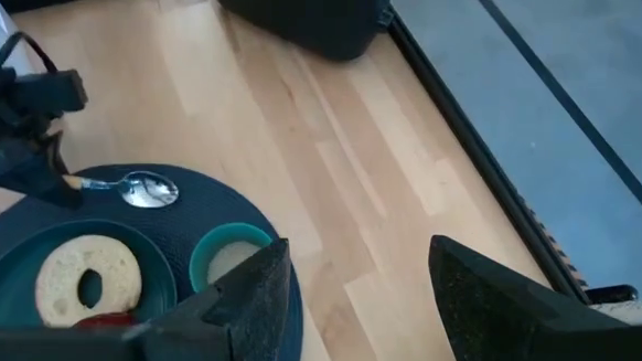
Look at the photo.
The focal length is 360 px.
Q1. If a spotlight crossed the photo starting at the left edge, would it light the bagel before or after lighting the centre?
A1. before

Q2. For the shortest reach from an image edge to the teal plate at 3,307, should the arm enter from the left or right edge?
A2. left

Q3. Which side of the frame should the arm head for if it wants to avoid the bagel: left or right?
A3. right

